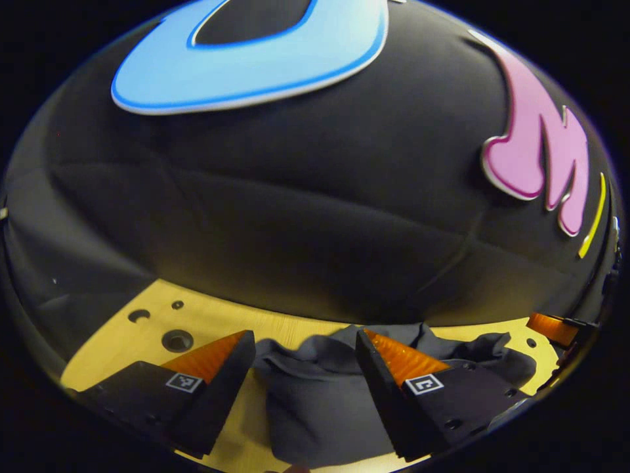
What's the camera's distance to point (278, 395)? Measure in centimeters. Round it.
19cm

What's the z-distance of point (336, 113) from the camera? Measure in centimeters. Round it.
14cm

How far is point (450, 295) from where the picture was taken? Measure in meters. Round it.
0.26m

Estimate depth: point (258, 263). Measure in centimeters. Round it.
25cm

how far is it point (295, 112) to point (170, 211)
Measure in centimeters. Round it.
19cm

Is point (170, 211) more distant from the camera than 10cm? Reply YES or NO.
YES

